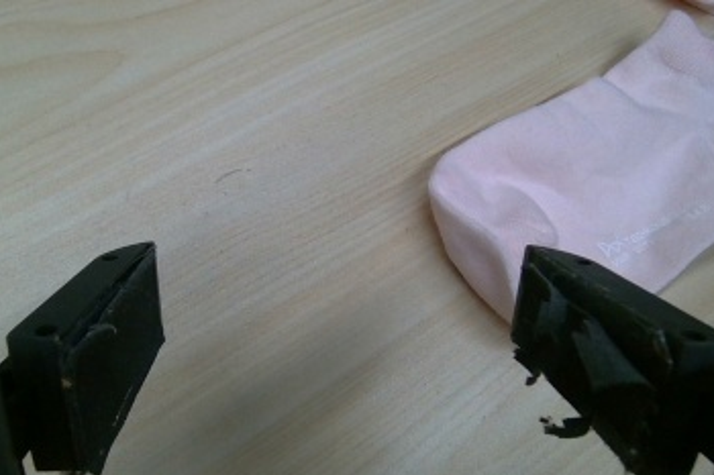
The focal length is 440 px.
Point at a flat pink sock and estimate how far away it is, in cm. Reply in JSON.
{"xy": [600, 192], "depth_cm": 16.1}
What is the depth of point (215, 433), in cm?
12.0
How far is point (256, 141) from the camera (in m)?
0.152
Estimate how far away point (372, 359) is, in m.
0.133
